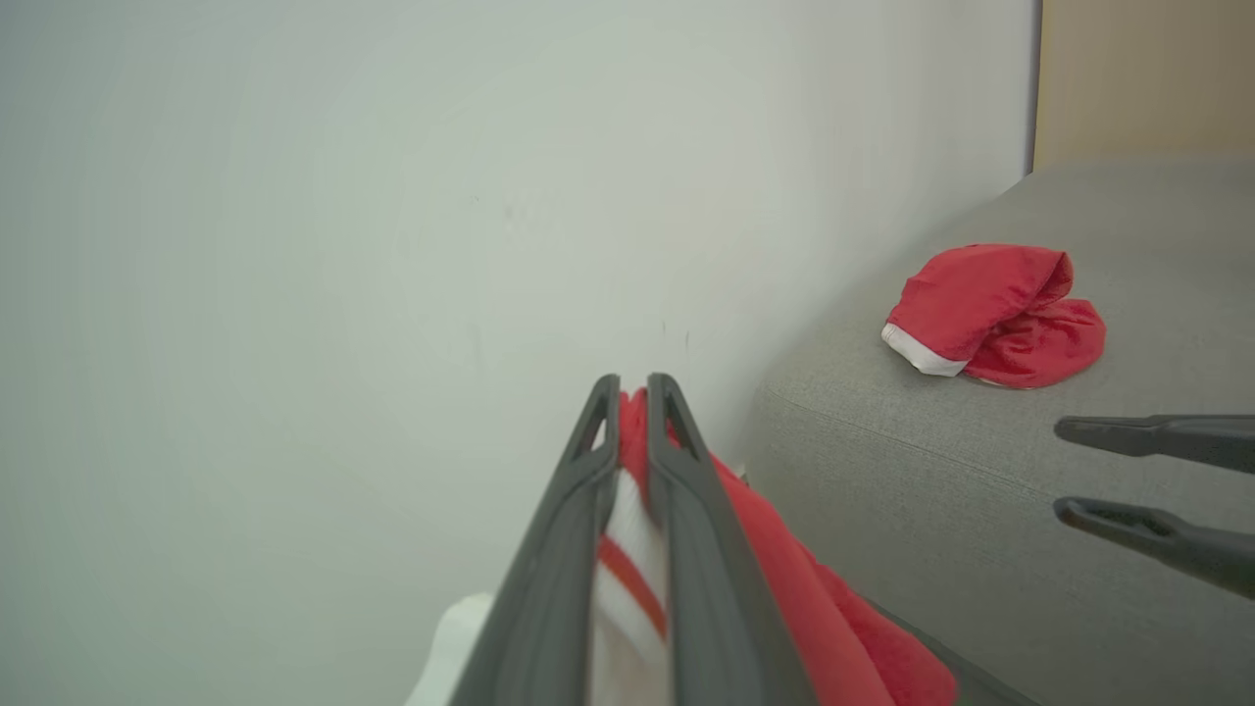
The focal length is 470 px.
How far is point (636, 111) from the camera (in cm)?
54.7
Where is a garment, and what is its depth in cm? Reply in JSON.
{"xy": [982, 322], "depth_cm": 41.9}
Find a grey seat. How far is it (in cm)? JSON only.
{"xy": [913, 467], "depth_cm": 44.0}
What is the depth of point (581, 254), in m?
0.553
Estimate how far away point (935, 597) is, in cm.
45.0
